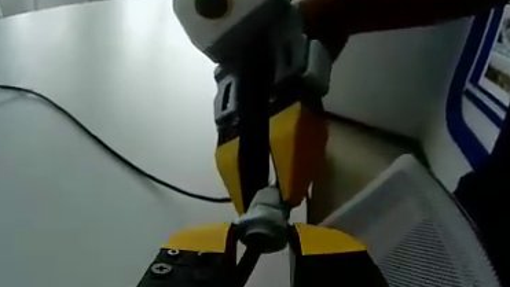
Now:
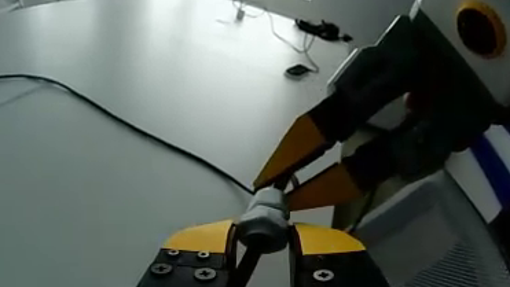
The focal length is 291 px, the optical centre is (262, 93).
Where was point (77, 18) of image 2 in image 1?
[55, 27]
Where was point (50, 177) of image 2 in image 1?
[31, 184]
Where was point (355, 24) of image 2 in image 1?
hidden
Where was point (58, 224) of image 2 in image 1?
[40, 229]
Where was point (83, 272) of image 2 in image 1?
[65, 274]
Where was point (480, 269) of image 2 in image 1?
[459, 256]
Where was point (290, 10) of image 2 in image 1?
hidden
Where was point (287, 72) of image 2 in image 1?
hidden
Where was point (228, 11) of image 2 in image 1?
hidden
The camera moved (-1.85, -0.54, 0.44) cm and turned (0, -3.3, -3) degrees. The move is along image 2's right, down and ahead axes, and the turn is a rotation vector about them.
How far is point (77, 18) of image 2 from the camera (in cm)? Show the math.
In image 1: (55, 27)
Lens distortion: too large to triangulate
Estimated depth ≈ 85.3 cm
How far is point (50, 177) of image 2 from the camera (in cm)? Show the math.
In image 1: (31, 184)
Lens distortion: too large to triangulate
Estimated depth ≈ 29.2 cm
